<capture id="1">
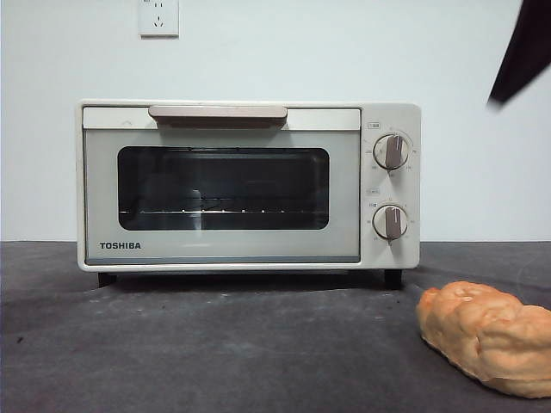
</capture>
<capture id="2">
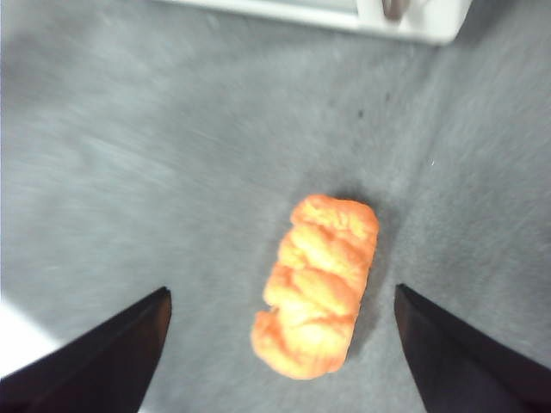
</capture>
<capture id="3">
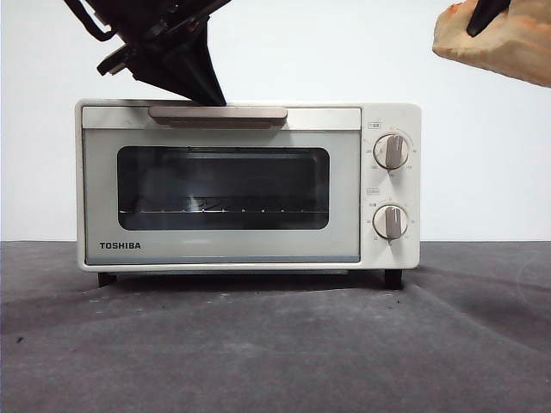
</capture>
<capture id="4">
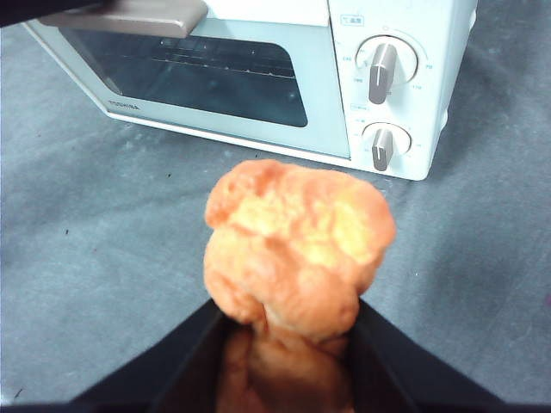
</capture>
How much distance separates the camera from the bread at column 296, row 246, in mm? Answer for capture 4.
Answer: 95
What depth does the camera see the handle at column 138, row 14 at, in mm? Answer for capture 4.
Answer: 242
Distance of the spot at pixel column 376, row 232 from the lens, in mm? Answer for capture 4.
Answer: 95
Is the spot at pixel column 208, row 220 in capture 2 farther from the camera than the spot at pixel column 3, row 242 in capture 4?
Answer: Nope.
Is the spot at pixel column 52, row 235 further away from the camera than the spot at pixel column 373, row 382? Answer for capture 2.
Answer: Yep.
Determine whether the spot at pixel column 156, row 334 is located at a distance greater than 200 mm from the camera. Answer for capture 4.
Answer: Yep.
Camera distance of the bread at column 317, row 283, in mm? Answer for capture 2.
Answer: 219
